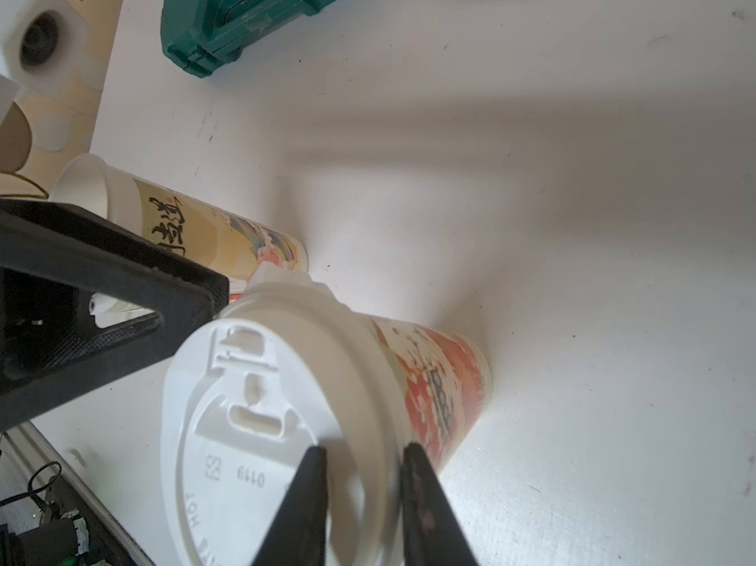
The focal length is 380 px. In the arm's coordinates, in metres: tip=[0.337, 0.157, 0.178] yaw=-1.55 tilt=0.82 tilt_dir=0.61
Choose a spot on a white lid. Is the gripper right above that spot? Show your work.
White lid: pixel (279, 380)
Where the gripper would land: (360, 468)
Gap right in the picture ≈ -0.026 m
Gap up in the picture ≈ 0.019 m
Picture right, in the arm's axes = (cos(yaw), sin(yaw)) = (cos(-1.55), sin(-1.55)) = (0.021, -1.000)
Picture up, in the arm's axes = (-sin(yaw), cos(yaw)) = (1.000, 0.021)
Move = gap right × picture right + gap up × picture up = -0.026 × (0.021, -1.000) + 0.019 × (1.000, 0.021) = (0.018, 0.026) m
New position = tip + move = (0.337, 0.157) + (0.018, 0.026) = (0.355, 0.183) m
Distance to move = √(0.018² + 0.026²) = 0.032 m
Lined up (within 0.02 m)? 0.032 ≥ 0.02, so no
